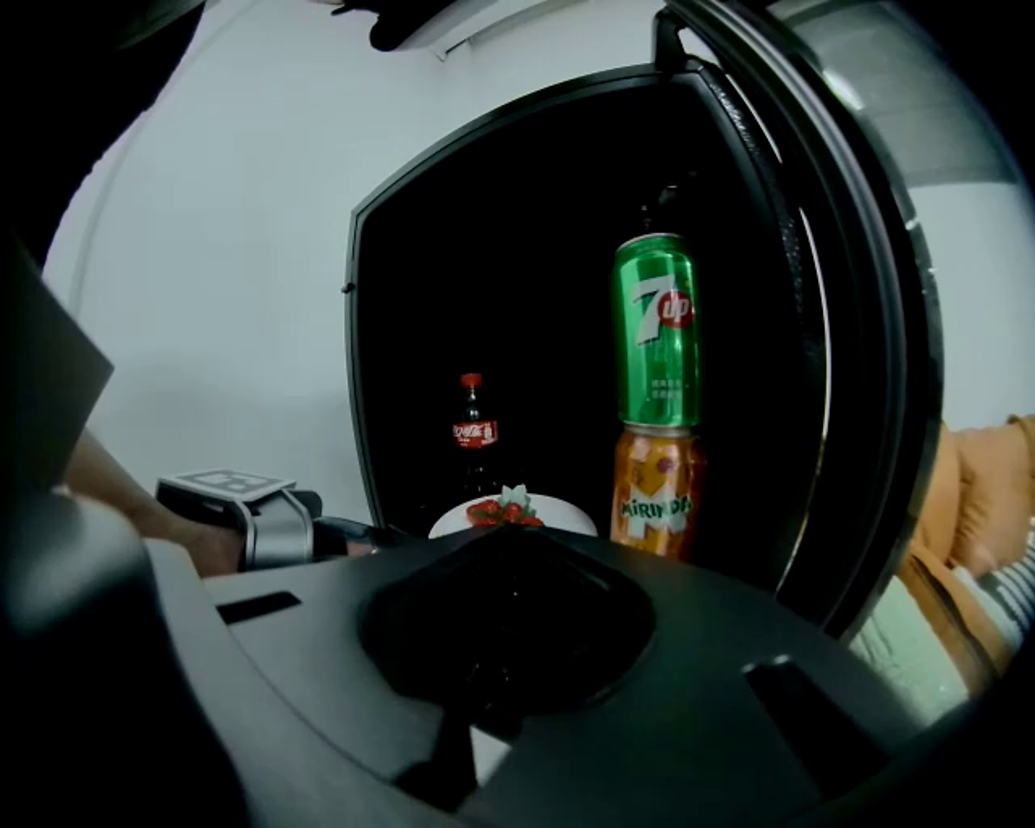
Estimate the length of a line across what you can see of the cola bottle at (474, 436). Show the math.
Actual size ~ 5.4 cm
Opposite edges: (454, 438), (498, 435)
Apparent size = sqrt((498 - 454)**2 + (438 - 435)**2) = 44 px
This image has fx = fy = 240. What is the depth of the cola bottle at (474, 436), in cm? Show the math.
Depth = focal length * actual size / apparent size = 240 * 5.4 / 44 = 29.5 cm
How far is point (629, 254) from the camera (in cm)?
11.7
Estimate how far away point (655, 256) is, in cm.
10.7
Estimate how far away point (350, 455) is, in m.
0.50
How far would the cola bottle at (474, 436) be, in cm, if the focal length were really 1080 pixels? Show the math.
Depth = focal length * actual size / apparent size = 1080 * 5.4 / 44 = 132.5 cm
